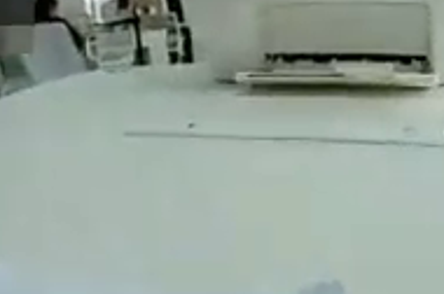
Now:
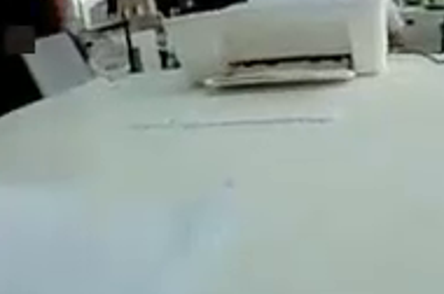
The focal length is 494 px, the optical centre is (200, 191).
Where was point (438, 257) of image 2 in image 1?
out of view
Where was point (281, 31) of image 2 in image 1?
[336, 16]
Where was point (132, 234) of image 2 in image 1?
out of view
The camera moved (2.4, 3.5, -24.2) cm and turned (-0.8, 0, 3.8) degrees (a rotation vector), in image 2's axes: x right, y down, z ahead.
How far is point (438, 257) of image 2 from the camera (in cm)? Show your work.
Match in image 1: out of view, so can't triangulate
Depth: about 27.5 cm
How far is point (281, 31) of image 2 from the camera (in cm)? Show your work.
Match in image 1: (336, 16)
Lens distortion: too large to triangulate
Depth: about 87.8 cm
